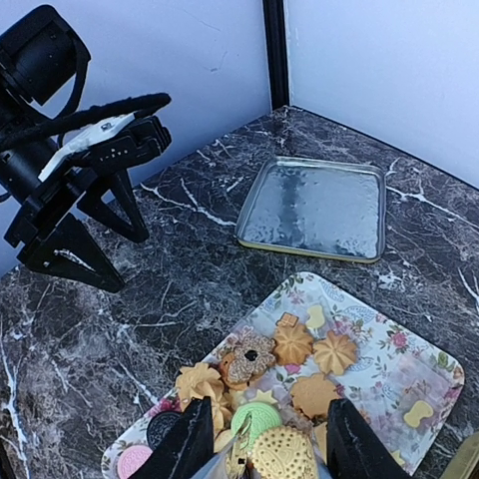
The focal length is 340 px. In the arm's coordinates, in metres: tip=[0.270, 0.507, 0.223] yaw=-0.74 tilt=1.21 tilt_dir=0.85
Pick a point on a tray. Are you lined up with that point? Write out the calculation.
Tray: at (301, 209)
Spot straight below the gripper: (282, 468)
Offset right in the image ≈ 0.032 m
Offset up in the image ≈ 0.318 m
Image right, in the arm's axes = (cos(yaw), sin(yaw)) = (cos(-0.74), sin(-0.74)) = (0.738, -0.674)
Image up, in the arm's axes = (-sin(yaw), cos(yaw)) = (0.674, 0.738)
Move = offset right × image right + offset up × image up = 0.032 × (0.738, -0.674) + 0.318 × (0.674, 0.738) = (0.238, 0.213) m
Goal = tip + move = (0.270, 0.507) + (0.238, 0.213) = (0.508, 0.720) m
Length of the move = √(0.238² + 0.213²) = 0.319 m
Lined up (within 0.02 m)? 0.319 ≥ 0.02, so no
